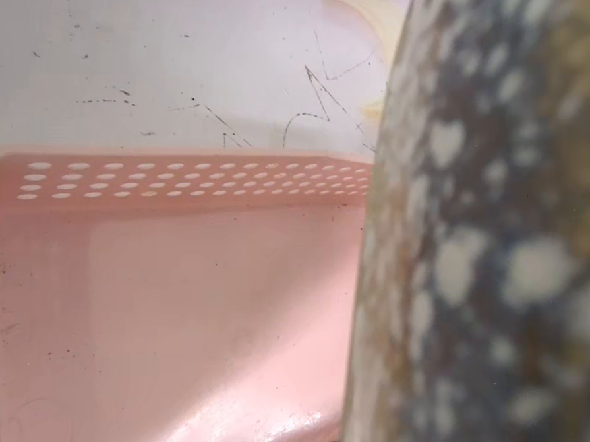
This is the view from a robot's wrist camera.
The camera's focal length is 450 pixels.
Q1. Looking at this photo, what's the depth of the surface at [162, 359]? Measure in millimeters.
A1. 308 millimeters

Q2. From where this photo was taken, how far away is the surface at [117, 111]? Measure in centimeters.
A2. 32.6 centimeters

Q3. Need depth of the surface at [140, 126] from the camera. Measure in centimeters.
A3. 33.1 centimeters

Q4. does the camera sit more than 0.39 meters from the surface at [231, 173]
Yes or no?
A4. no

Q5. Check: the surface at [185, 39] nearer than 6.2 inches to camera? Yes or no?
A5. no

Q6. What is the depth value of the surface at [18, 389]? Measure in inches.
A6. 10.7 inches

